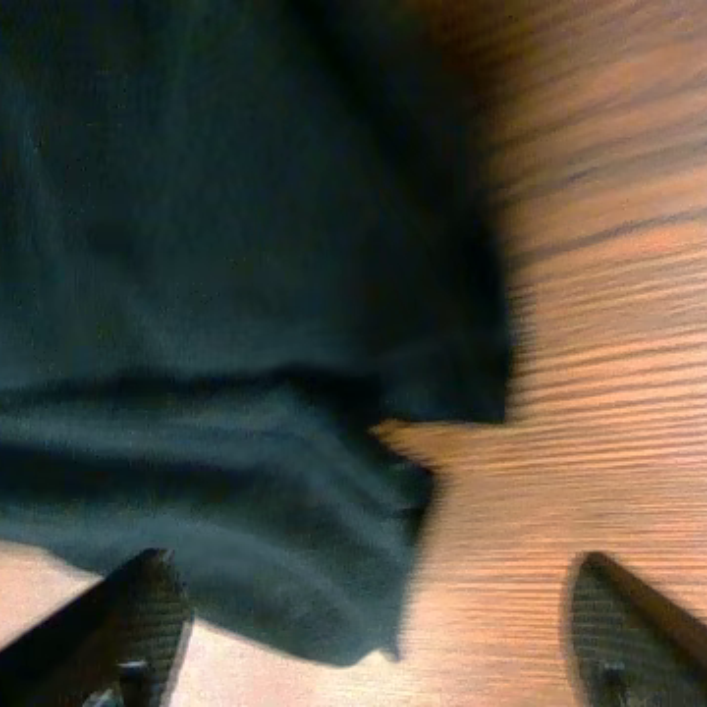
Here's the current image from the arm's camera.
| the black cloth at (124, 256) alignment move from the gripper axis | 4.6 cm to the left / 3.8 cm up |
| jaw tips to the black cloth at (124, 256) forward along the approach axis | 4.2 cm |
